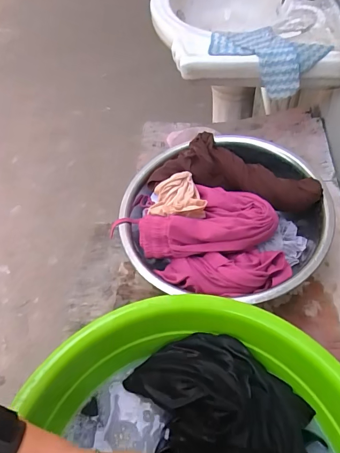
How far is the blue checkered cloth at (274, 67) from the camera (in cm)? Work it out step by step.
Endpoints: (211, 35), (314, 66)
Physical span ≈ 21.0 cm
Span in pixels = √((314 - 211)² + (66 - 35)²) = 108 px
Focal length ≈ 360 px
Distance from the camera = focal length × physical span / span in pixels = 360 × 21.0 / 108 = 70.0 cm
